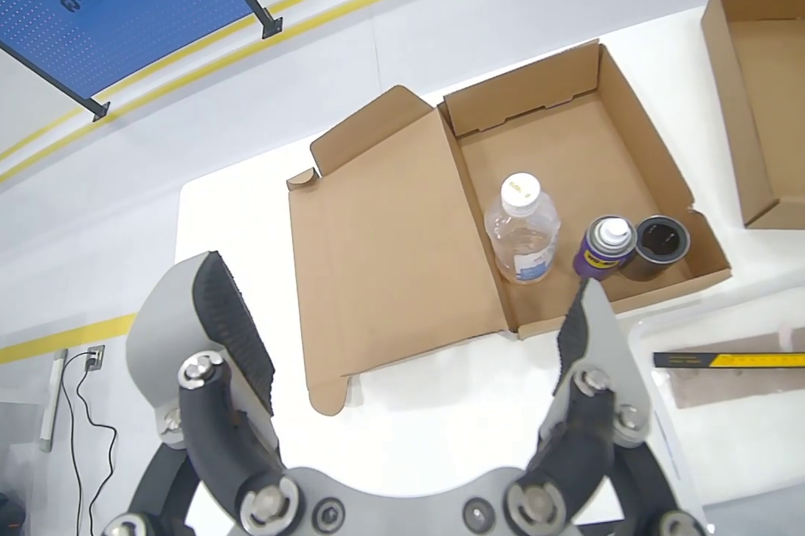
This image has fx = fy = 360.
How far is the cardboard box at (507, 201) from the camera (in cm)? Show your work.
Real size ≈ 49.1 cm
Endpoints: (296, 274), (665, 148)
Apparent size = √((665 − 296)² + (274 − 148)²) = 390 px
Distance from the camera = focal length × real size ÷ apparent size = 360 × 49.1 ÷ 390 = 45.3 cm
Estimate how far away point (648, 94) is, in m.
0.459
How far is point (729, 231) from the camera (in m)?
0.387
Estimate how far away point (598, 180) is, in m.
0.444
